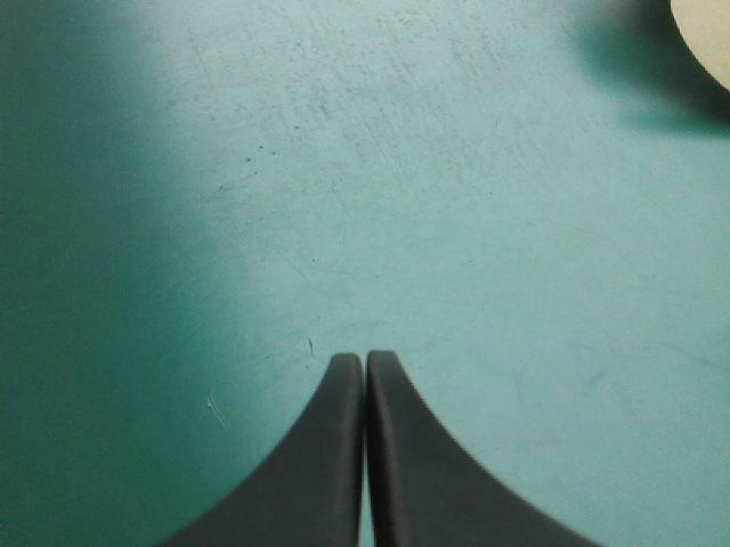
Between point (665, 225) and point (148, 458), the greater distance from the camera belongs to point (665, 225).
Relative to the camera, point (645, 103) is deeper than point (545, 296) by 9 centimeters.
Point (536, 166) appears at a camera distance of 35 centimeters.
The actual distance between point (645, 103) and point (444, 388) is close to 25 centimeters.
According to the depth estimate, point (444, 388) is 27 centimeters from the camera.
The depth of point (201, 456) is 25 centimeters.
